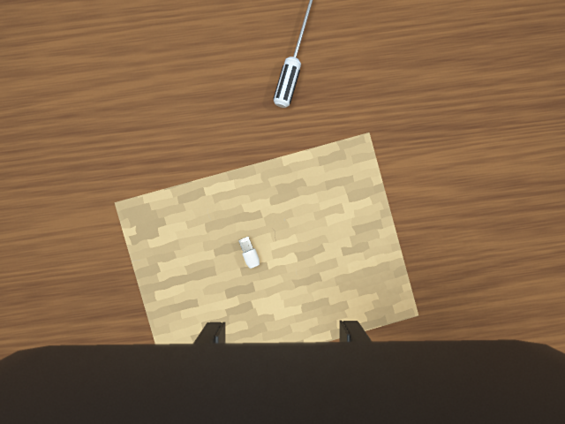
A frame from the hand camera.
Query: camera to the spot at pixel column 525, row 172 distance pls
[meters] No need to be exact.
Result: 0.45 m.
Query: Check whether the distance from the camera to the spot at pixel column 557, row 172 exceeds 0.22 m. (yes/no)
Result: Yes.
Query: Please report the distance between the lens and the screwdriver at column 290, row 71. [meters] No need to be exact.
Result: 0.42 m.
